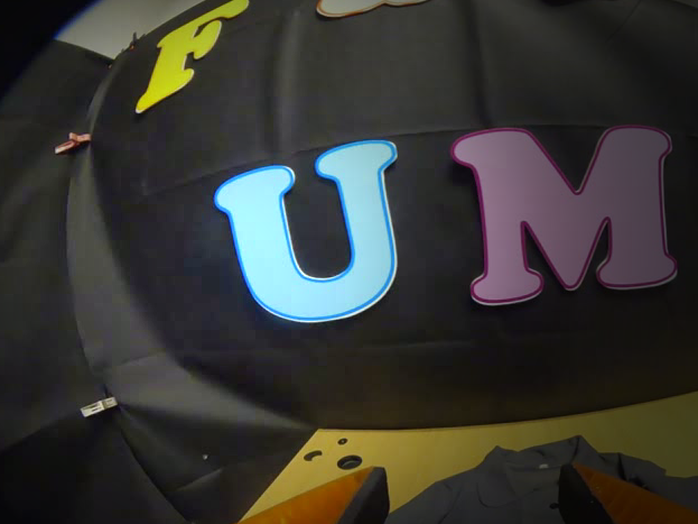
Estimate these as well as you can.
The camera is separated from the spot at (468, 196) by 0.528 m.
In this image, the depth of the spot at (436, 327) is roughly 0.588 m.
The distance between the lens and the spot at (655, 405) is 0.471 m.
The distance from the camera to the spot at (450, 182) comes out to 0.534 m.
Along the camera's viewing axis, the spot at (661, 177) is 0.396 m out.
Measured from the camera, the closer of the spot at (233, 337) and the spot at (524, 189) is the spot at (524, 189).
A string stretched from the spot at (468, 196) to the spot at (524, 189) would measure 0.088 m.
